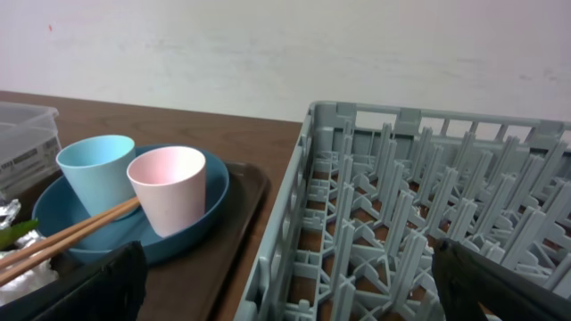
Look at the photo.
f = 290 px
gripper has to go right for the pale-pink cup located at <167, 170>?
no

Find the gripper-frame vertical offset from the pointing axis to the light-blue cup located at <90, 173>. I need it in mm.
down: 61 mm

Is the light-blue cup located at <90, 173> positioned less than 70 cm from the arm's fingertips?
yes

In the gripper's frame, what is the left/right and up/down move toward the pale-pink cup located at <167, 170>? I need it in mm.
left: 131 mm, then down: 75 mm

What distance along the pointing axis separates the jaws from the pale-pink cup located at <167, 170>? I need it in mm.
217 mm

